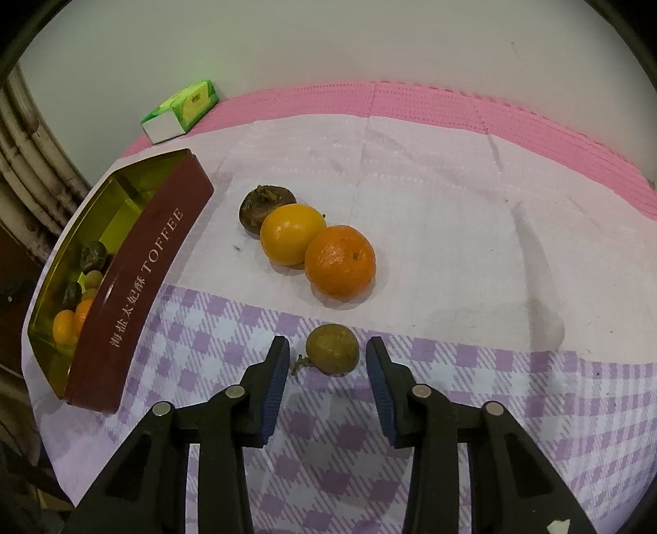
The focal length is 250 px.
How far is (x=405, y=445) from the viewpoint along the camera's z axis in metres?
0.064

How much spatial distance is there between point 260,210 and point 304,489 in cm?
16.8

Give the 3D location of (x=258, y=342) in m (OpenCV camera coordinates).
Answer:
(-0.038, 0.036, 0.136)

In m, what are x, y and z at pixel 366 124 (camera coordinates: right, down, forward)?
(0.044, -0.168, 0.236)

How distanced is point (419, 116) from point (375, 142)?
0.093 m

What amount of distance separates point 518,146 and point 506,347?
23.9cm

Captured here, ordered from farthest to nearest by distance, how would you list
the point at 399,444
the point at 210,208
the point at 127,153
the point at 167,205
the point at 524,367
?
the point at 127,153 > the point at 210,208 > the point at 167,205 > the point at 524,367 > the point at 399,444

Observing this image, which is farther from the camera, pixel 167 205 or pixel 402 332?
pixel 167 205

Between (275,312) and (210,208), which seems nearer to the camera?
(275,312)

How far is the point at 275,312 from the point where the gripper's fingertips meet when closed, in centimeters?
3.8

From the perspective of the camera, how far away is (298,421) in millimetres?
112

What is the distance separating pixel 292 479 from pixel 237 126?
1.246 ft

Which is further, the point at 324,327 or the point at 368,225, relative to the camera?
the point at 368,225

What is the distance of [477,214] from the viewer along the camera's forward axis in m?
0.157

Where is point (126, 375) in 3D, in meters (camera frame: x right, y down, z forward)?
(-0.149, 0.072, 0.134)

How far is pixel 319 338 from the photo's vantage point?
0.113 m

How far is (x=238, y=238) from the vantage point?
0.582 ft

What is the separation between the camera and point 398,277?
0.144m

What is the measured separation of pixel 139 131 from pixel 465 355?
0.804 m

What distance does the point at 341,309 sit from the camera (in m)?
0.139

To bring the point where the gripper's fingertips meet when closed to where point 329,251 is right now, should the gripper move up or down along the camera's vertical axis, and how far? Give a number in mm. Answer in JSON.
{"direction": "up", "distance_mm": 50}

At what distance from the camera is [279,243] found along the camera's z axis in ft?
0.454

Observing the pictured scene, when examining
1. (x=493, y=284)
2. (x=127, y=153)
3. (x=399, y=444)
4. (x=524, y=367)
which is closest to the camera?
(x=399, y=444)

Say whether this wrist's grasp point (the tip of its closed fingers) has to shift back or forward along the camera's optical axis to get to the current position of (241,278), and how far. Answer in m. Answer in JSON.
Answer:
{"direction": "forward", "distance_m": 0.030}

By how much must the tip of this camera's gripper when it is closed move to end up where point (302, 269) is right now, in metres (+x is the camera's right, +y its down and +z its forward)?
(-0.016, -0.042, 0.026)

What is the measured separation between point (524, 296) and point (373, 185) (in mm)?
136

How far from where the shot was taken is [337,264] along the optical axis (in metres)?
0.121
